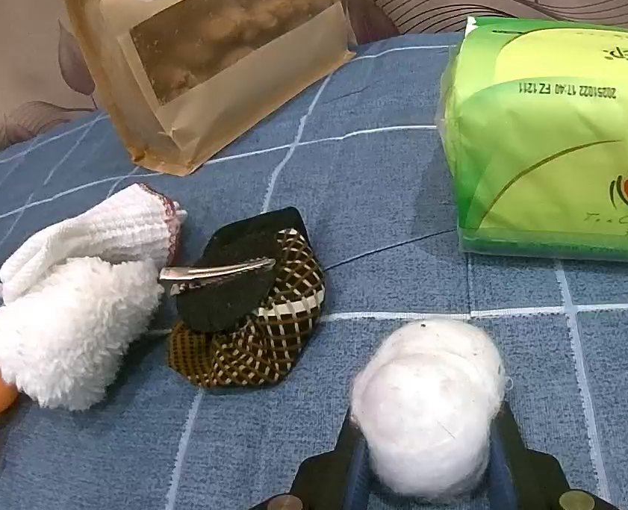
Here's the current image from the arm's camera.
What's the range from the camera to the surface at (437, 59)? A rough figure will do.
0.29 m.

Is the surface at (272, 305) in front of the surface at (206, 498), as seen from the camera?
Nope.

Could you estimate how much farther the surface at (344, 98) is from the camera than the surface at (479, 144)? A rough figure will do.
0.15 m.

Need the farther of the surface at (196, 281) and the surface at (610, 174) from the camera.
The surface at (196, 281).

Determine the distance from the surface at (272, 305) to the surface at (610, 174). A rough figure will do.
0.11 m.

